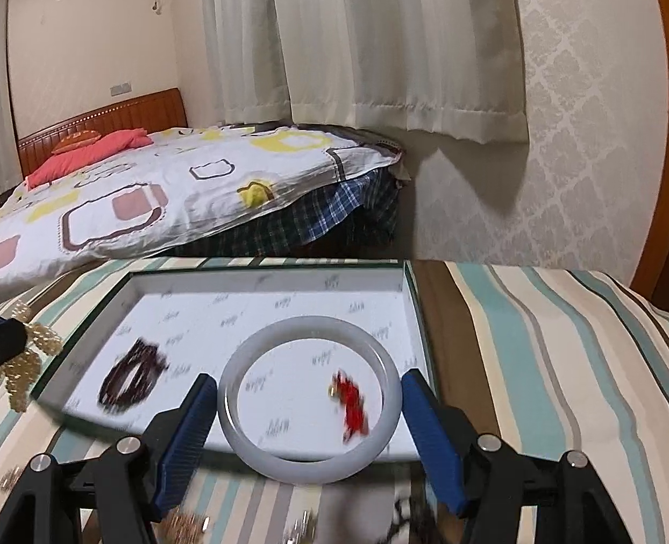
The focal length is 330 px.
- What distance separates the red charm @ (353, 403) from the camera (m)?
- 0.220 m.
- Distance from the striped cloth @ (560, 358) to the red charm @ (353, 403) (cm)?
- 20.4 cm.
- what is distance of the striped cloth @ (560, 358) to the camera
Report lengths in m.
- 0.250 m.
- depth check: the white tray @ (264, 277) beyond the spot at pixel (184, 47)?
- No.
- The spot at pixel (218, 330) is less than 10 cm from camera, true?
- No.
